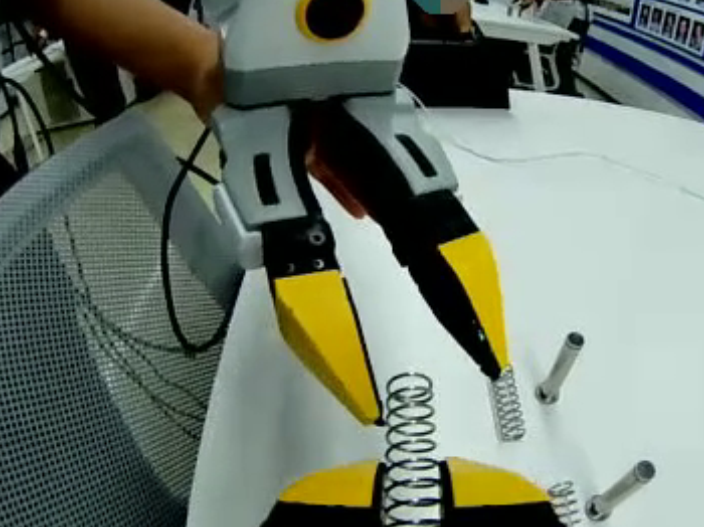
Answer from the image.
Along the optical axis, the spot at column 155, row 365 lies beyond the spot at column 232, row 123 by 12.7 cm.
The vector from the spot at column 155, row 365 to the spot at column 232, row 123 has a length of 20.6 cm.
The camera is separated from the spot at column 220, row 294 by 35.6 cm.
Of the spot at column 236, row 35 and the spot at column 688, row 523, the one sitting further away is the spot at column 688, row 523.
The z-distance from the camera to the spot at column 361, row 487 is 8.7 cm.
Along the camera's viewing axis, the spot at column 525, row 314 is 30.8 cm out.
